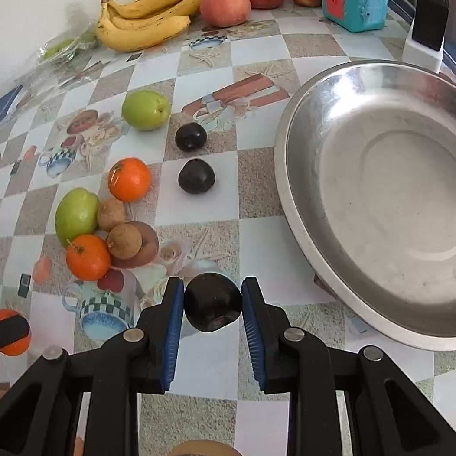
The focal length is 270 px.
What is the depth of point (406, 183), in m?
0.160
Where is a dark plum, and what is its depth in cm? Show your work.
Pixel: (211, 296)
Opposite edges: (197, 275), (224, 326)
Span in pixels = √((224 - 197)² + (326 - 275)²) = 58 px
Physical span ≈ 2.6 cm
Depth = focal length × physical span / span in pixels = 270 × 2.6 / 58 = 12.1 cm
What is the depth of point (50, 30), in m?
0.403
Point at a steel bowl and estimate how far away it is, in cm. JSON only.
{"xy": [405, 197], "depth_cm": 15.6}
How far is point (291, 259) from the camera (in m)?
0.165
